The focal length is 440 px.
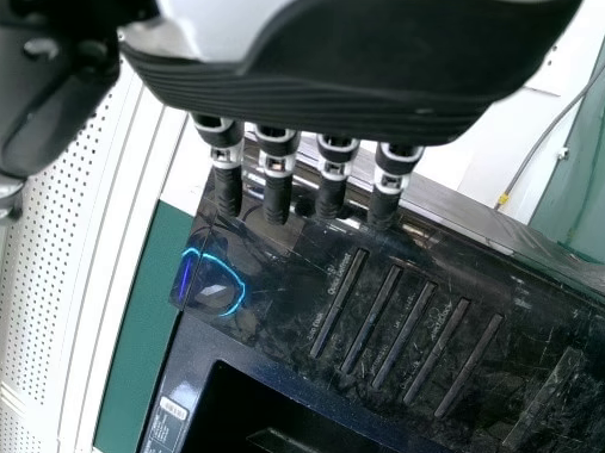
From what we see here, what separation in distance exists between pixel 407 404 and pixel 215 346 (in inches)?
4.38

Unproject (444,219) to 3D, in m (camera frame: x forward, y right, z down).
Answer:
(0.193, 0.063, -0.003)

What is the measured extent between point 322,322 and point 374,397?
4.4 centimetres

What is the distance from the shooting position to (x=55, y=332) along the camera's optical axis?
2.400ft

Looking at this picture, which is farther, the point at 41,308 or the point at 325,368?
the point at 41,308

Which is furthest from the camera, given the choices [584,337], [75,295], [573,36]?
[75,295]

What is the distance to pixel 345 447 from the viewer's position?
0.519m

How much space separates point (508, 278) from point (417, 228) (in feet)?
0.149

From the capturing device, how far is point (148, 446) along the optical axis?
10.90 inches

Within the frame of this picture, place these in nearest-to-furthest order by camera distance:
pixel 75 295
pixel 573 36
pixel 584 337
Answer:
pixel 584 337 < pixel 573 36 < pixel 75 295

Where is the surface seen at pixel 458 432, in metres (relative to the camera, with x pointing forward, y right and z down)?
(0.189, 0.073, 0.097)

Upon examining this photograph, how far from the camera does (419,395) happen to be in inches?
7.61

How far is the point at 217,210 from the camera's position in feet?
0.697

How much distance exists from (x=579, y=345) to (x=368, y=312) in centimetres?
9.6

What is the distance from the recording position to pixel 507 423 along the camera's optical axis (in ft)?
0.594

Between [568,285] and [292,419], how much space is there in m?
0.437

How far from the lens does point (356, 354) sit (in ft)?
0.657

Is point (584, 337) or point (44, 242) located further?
point (44, 242)

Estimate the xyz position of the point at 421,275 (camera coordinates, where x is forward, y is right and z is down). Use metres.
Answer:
(0.188, 0.052, 0.021)

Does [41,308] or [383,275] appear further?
[41,308]

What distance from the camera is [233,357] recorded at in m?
0.242

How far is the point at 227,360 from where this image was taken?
24.4 centimetres
